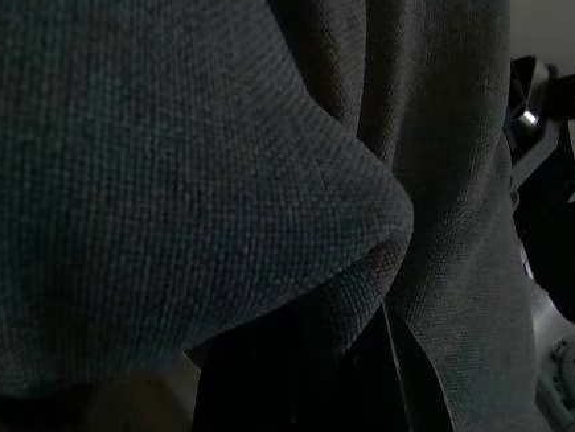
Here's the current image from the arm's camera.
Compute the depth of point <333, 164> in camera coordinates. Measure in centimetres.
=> 6.2 cm
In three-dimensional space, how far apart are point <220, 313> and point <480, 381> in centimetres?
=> 9.2 cm
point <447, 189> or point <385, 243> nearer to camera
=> point <385, 243>
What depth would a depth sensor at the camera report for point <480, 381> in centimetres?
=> 13.2 cm
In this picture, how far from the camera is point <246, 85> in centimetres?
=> 6.0 cm
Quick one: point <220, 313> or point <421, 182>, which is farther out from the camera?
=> point <421, 182>
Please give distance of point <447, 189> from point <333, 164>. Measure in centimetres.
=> 5.8 cm
